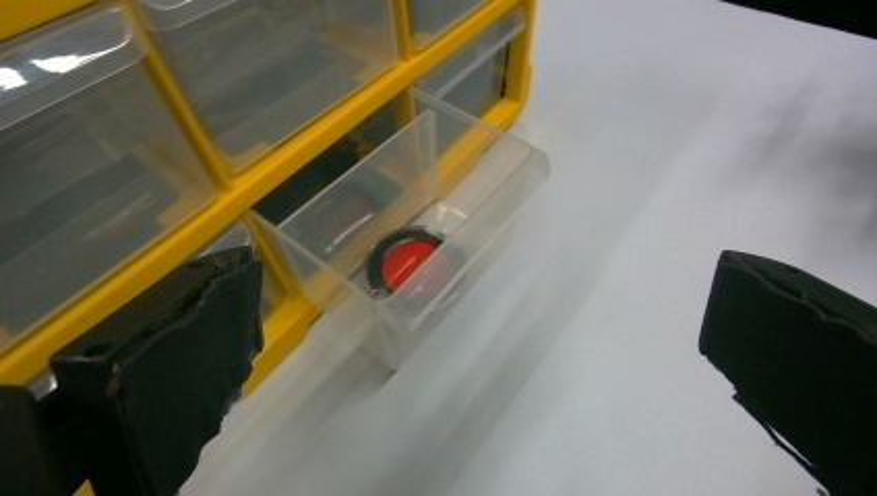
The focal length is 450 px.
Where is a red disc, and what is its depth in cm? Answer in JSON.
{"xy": [410, 253], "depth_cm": 27.9}
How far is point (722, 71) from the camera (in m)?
0.433
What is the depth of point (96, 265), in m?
0.169
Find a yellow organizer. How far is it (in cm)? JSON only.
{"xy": [218, 180], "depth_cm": 19.2}
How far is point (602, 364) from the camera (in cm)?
26.8
